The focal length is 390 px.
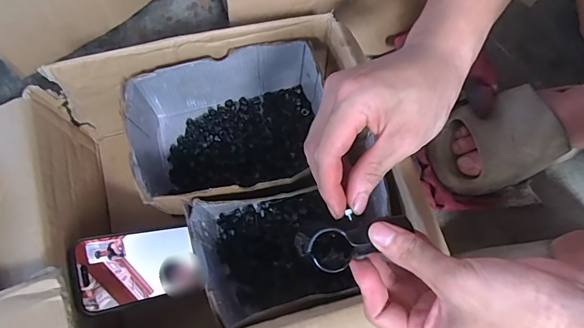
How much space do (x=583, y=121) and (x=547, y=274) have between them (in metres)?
0.291

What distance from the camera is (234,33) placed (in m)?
0.420

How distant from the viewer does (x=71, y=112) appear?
448 millimetres

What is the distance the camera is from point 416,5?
498 millimetres

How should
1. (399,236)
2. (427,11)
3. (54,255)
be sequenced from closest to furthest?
(399,236) < (427,11) < (54,255)

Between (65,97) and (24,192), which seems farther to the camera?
(65,97)

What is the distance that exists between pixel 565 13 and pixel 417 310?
546 mm

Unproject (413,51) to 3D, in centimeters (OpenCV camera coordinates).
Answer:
(8.3, -7.7, 27.0)

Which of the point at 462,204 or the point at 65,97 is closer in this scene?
the point at 65,97

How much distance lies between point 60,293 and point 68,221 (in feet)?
0.313

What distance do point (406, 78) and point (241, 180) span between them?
0.835ft

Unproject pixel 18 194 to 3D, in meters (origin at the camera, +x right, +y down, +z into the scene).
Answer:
(-0.244, 0.027, 0.352)

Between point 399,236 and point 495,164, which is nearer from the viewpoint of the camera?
point 399,236

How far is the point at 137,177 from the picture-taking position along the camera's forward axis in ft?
1.269

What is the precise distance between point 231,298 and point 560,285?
0.320m

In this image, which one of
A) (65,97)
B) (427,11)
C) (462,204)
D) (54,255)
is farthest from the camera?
(462,204)

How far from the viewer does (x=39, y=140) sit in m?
0.374

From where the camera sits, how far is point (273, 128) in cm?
50.3

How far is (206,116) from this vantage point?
50.0 cm

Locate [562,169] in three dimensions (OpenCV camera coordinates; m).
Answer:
(0.355, 0.007, 0.518)

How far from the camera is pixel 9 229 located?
351mm

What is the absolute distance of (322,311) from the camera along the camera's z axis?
0.324 m

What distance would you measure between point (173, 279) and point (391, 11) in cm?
40.9
